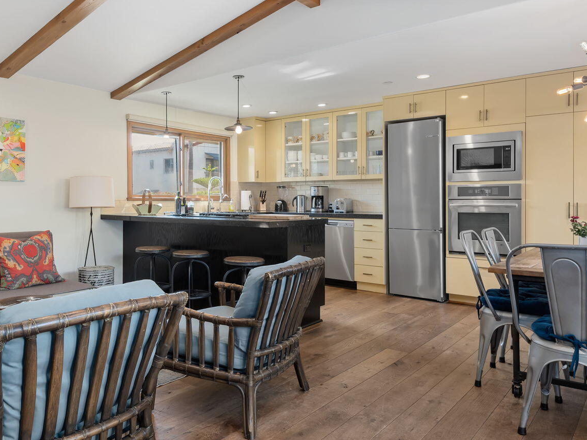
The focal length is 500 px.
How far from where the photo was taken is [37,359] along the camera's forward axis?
4.33 feet

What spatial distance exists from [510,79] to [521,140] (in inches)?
24.5

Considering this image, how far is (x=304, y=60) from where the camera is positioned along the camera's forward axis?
14.6ft

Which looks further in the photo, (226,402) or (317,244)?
(317,244)

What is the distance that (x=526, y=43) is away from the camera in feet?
13.7

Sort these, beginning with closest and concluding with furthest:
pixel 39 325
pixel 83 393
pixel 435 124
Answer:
1. pixel 39 325
2. pixel 83 393
3. pixel 435 124

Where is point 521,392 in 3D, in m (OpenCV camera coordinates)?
(1.28, 0.99, 3.10)

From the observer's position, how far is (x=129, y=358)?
1601 millimetres

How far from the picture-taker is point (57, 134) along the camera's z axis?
15.8 ft

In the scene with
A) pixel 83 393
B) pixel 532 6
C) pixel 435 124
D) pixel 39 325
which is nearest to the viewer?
pixel 39 325

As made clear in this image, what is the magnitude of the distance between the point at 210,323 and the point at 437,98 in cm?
406

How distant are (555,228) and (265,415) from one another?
3738mm

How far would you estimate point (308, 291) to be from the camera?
2757mm

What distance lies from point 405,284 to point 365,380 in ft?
9.26

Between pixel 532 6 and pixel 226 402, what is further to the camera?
pixel 532 6

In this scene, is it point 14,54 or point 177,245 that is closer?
point 14,54

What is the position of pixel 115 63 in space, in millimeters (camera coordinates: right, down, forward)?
(-1718, -1508, 4556)

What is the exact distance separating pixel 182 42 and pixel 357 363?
302 cm

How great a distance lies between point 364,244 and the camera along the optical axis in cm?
617

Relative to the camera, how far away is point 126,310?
1489 millimetres

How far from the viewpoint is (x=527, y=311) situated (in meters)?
3.07

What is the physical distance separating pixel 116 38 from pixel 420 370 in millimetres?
3484

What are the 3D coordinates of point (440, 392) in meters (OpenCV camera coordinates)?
(0.82, 0.99, 3.04)
